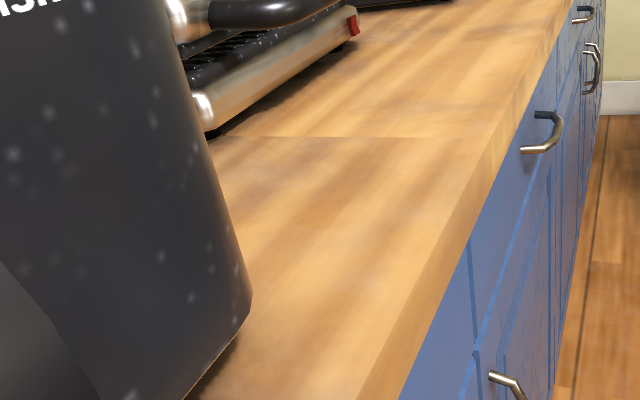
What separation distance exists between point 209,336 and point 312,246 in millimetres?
108

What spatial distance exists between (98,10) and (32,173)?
0.041 metres

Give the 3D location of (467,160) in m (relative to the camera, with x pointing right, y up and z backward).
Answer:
(0.086, 0.023, -0.319)

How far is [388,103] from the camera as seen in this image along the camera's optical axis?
1.417 ft

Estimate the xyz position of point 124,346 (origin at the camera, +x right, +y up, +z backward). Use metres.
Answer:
(-0.050, -0.037, -0.139)

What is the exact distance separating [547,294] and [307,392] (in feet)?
2.542

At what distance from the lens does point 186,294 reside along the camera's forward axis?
0.158 m

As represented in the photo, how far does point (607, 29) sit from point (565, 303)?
1.479 meters

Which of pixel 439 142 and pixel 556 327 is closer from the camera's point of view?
pixel 439 142

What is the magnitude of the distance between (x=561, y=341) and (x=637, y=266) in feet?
1.537

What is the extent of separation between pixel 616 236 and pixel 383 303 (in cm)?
163.1

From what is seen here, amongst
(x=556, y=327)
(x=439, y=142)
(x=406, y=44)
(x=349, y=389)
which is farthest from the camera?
(x=556, y=327)

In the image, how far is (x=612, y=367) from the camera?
3.975 ft

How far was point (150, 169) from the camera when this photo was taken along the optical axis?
14.3 centimetres

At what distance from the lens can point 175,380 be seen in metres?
0.156

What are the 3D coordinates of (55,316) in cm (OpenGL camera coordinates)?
(-5.8, -2.6, -12.1)

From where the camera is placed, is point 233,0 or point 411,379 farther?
point 233,0

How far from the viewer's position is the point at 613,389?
1162 mm

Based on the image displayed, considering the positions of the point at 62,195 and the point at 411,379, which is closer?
the point at 62,195

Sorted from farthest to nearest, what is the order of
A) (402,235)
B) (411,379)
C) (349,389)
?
(411,379)
(402,235)
(349,389)

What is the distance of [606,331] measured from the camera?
1.305 m

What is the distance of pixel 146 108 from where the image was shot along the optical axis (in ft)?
0.460

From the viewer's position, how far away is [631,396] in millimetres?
1139
